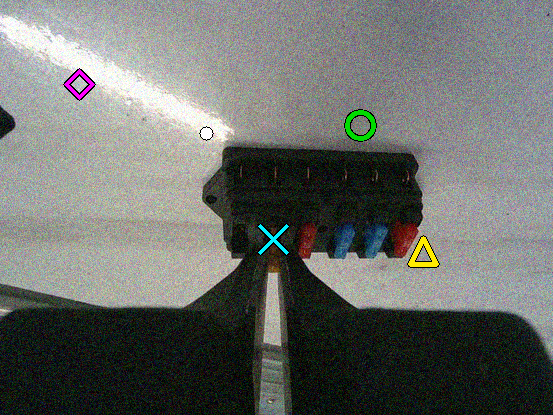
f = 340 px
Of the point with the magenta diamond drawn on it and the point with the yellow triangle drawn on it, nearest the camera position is the point with the magenta diamond drawn on it.
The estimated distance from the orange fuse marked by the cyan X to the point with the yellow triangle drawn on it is 4.8 inches.
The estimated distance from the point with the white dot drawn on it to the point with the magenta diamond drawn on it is 2.1 inches.
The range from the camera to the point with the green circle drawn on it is 6.1 inches.
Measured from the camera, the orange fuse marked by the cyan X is 5.8 inches away.
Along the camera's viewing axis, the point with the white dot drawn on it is 6.0 inches out.
